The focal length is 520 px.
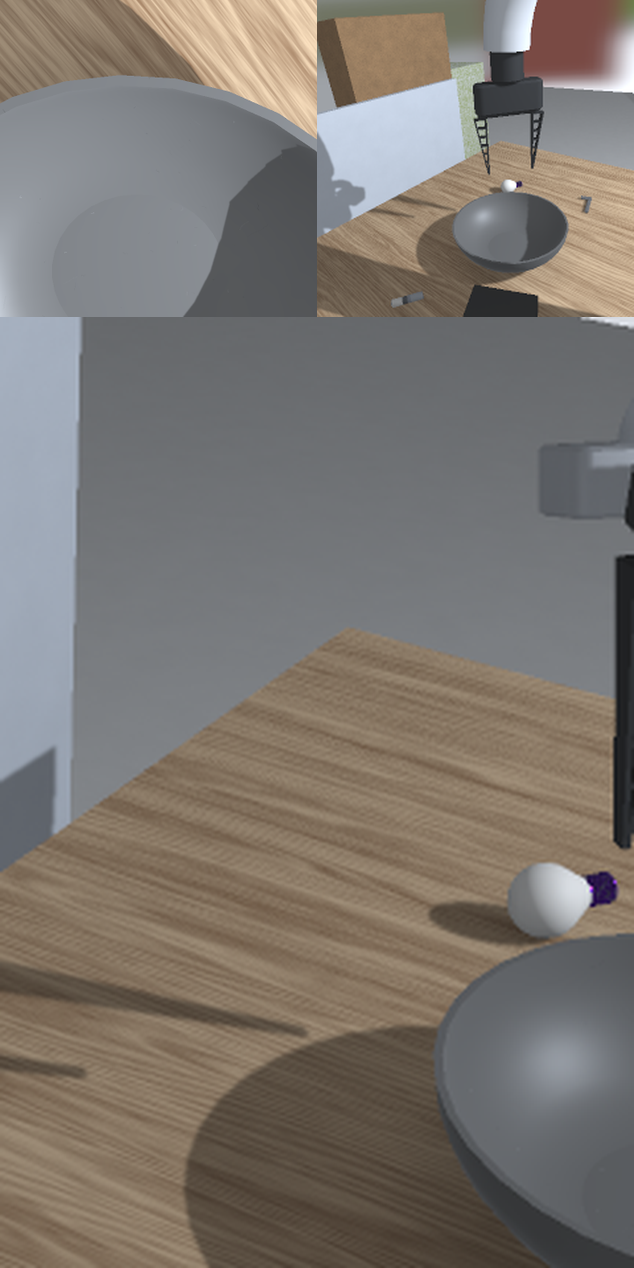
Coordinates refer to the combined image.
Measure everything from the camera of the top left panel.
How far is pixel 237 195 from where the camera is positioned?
0.687ft

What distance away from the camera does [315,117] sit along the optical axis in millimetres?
209

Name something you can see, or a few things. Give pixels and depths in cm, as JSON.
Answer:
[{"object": "bowl", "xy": [134, 213], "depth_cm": 21.7}]

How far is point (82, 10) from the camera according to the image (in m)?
0.198

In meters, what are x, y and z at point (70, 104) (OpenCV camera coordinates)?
(-0.029, -0.018, 0.172)

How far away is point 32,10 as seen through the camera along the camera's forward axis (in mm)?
198

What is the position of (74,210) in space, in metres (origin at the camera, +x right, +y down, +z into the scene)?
(-0.035, 0.022, 0.216)

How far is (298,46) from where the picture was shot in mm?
202

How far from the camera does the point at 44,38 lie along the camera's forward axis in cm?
20.1

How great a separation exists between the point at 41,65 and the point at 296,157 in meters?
0.103

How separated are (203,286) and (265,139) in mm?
80

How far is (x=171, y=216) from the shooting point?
217 millimetres

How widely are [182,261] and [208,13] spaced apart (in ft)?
0.337

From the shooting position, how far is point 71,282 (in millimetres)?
226

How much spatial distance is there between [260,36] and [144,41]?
0.045 m
